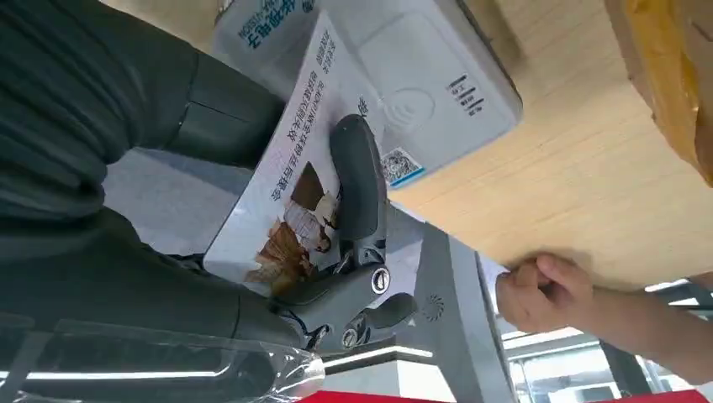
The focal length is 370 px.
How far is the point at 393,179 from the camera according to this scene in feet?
0.67

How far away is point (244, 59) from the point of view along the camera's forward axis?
0.14 metres

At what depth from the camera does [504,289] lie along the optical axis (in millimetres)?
389

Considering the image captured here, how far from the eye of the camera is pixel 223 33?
5.25 inches

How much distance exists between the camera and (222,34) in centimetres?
13.4

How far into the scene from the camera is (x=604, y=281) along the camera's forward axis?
1.530ft

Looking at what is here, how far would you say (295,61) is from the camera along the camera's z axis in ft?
0.46
